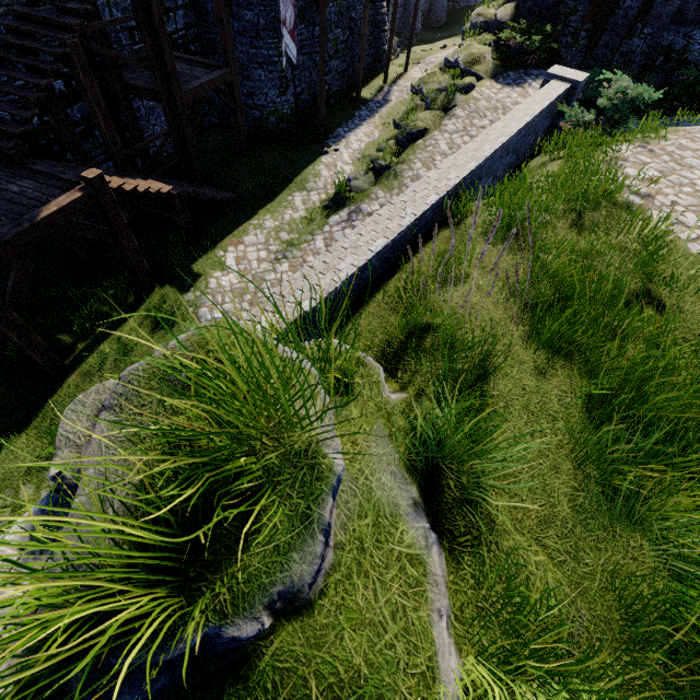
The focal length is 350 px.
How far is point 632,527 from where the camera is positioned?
8.27 feet

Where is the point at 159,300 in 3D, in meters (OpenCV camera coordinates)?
(-5.16, -1.35, 9.47)

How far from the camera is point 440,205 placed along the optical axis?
559cm

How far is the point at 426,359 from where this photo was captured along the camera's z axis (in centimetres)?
353

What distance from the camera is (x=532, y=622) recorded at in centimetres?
200

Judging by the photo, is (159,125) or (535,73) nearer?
(159,125)

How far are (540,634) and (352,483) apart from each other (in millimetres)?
1444

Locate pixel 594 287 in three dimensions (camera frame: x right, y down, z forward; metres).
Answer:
(2.92, -0.75, 4.18)

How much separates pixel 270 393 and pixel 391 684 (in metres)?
1.52

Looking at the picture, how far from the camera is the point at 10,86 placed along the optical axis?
24.9 ft

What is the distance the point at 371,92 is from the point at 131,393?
23390mm

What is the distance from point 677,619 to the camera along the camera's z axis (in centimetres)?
223

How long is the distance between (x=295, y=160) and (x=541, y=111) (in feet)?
31.7

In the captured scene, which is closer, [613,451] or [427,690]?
[427,690]

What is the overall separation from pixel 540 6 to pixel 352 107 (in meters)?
9.59

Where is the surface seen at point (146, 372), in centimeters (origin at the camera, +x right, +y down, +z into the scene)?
(-141, 15, 241)

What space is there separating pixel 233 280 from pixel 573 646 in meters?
10.0

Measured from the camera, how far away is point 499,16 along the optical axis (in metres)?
17.1

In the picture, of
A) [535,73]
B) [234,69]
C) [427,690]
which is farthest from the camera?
[535,73]

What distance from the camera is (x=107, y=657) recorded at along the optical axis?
59.1 inches

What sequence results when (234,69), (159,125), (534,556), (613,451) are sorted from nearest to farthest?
(534,556) → (613,451) → (234,69) → (159,125)

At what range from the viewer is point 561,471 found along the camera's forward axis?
2842mm

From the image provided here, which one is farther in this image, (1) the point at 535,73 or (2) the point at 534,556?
(1) the point at 535,73
